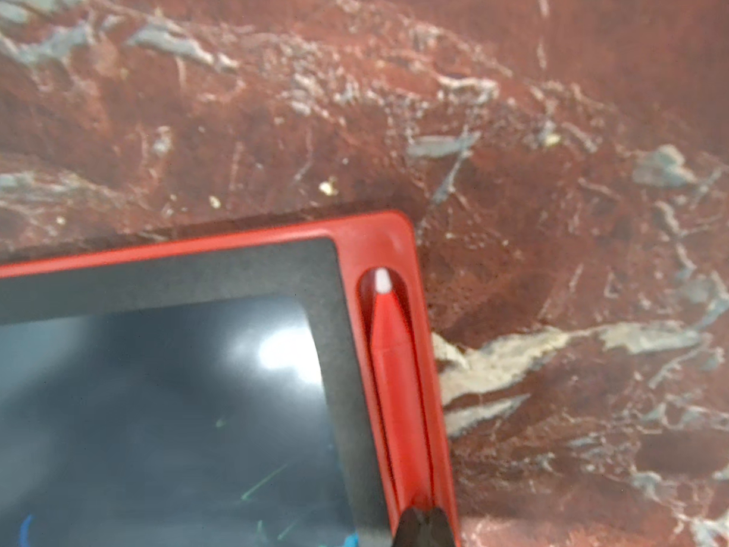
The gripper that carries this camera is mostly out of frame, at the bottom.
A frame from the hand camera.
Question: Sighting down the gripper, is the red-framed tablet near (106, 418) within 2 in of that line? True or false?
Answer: False.

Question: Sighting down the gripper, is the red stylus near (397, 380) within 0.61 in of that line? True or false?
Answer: False.

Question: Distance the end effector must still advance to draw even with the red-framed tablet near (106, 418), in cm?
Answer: 1.0 cm.

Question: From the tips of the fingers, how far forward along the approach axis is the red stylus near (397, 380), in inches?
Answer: 0.3 in.

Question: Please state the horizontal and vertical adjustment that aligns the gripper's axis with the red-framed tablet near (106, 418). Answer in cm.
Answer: Left: 7.5 cm, up: 2.2 cm.

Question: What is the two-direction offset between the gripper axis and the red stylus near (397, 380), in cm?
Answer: Left: 0.6 cm, up: 3.5 cm.

